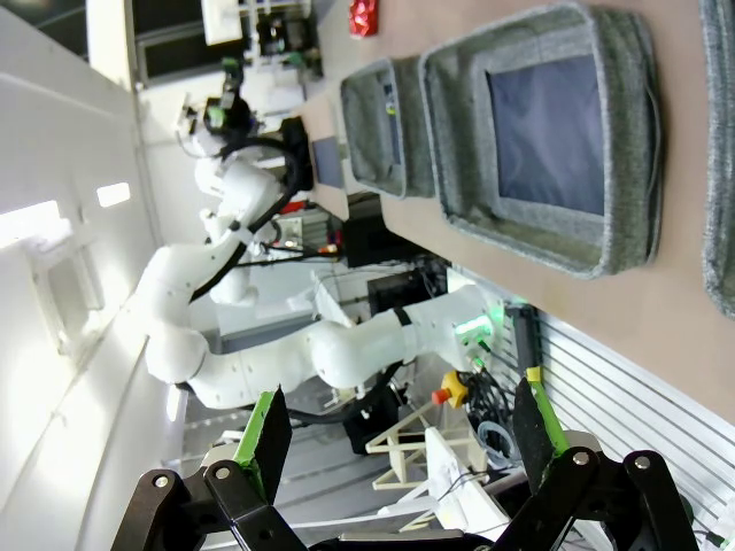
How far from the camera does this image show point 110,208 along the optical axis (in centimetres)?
348.3

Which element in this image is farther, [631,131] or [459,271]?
[459,271]

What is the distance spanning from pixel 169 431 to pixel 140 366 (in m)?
0.716

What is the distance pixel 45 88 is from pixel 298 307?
8.505ft

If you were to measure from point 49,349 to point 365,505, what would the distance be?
2.950m

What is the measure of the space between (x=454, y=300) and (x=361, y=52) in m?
0.592

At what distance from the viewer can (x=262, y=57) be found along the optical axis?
4.091 m

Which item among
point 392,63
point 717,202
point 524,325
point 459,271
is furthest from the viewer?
point 459,271

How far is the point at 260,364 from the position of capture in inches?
29.48

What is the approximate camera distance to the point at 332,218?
2181 mm

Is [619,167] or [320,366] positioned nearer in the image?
[619,167]

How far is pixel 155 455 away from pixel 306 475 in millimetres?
1609

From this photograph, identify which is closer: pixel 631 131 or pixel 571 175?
pixel 631 131

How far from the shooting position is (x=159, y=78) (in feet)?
14.453

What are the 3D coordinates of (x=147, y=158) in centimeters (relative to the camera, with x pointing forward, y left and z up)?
(482.2, 292.8, 162.8)

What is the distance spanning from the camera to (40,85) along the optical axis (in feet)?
6.939

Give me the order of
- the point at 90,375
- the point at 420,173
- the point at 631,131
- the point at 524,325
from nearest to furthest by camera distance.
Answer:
the point at 631,131
the point at 420,173
the point at 524,325
the point at 90,375

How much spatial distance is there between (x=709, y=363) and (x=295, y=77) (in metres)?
5.450

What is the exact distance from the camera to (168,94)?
455.0 cm

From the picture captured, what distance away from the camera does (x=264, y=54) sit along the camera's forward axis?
4032 mm

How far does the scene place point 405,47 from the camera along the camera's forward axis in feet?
2.104

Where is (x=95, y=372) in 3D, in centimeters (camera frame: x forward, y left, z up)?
(242.1, 189.4, -62.0)

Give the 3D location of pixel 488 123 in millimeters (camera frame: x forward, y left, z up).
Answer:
(487, -149, 200)
